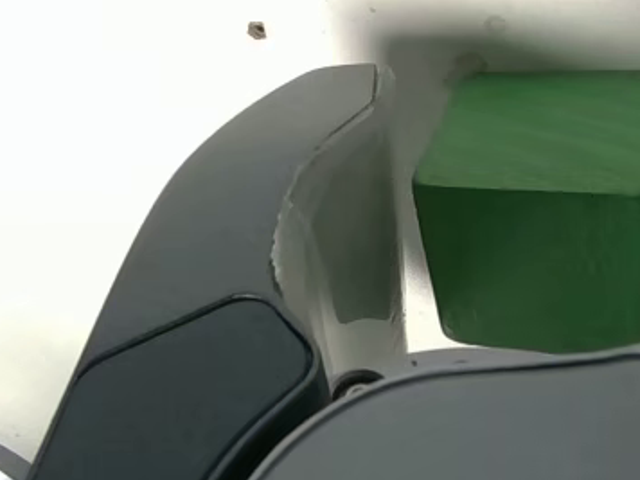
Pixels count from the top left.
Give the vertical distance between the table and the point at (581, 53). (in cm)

0.0 centimetres

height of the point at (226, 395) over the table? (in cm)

9.9 centimetres

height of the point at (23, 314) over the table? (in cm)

0.0 centimetres

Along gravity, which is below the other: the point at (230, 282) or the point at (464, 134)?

the point at (464, 134)

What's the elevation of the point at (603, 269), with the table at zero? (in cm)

4.1 centimetres

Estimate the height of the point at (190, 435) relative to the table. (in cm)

10.3 centimetres

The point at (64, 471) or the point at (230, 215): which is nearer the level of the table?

the point at (230, 215)

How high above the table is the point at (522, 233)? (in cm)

4.0 centimetres

